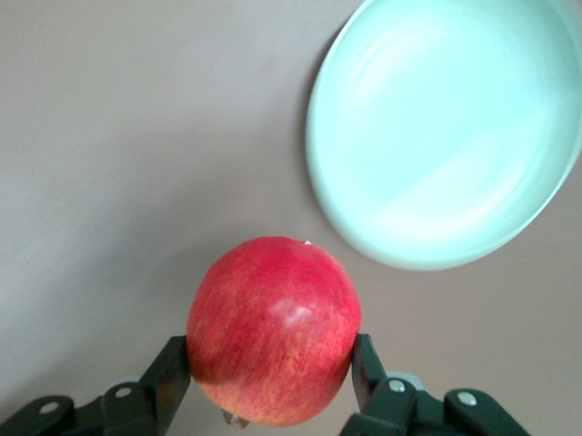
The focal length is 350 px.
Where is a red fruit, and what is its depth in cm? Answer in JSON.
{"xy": [275, 315], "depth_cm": 12.8}
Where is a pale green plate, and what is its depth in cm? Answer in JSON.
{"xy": [446, 104], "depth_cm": 28.2}
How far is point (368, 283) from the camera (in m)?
0.328
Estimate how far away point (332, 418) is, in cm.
36.7
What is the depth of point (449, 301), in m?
0.346
